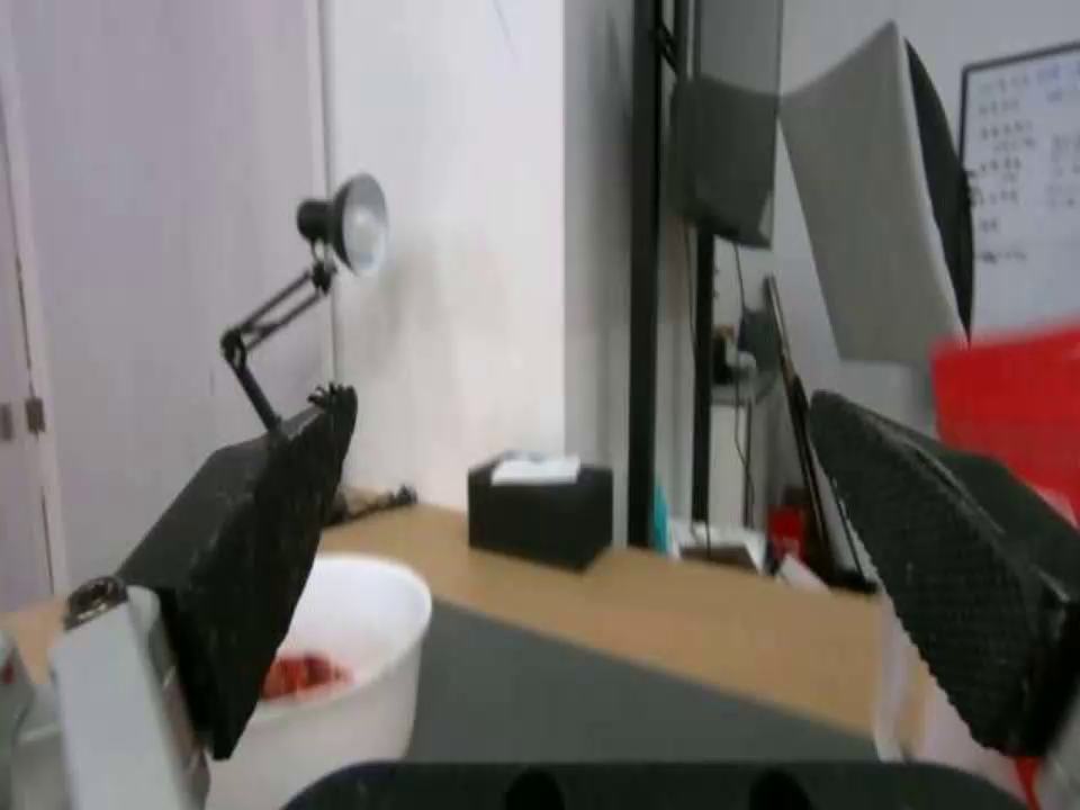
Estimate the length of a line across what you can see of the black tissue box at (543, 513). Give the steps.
Actual span ≈ 22.4 cm
Edge pixels: (469, 506), (612, 520)
Apparent span = √((612 − 469)² + (520 − 506)²) = 144 px
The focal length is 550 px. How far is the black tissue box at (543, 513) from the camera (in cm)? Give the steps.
Distance from the camera = focal length × actual span / apparent span = 550 × 22.4 / 144 = 85.6 cm
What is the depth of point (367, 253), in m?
0.920
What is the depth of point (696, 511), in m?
1.532
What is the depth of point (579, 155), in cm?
93.2
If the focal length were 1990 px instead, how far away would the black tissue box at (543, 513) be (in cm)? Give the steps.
Distance from the camera = focal length × actual span / apparent span = 1990 × 22.4 / 144 = 309.6 cm
